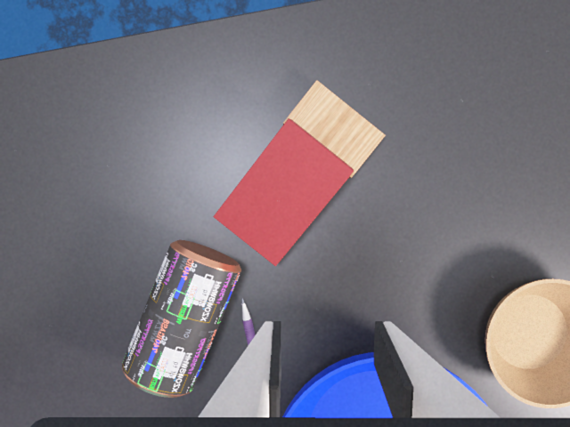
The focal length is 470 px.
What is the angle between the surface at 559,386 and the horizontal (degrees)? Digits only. 64
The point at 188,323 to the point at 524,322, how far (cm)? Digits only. 31
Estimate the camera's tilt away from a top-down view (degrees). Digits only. 2
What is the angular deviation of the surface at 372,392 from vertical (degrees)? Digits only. 90
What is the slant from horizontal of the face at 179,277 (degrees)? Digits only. 19
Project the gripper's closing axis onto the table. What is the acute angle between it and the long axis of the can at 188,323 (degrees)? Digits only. 68
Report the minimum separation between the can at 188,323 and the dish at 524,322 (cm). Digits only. 22
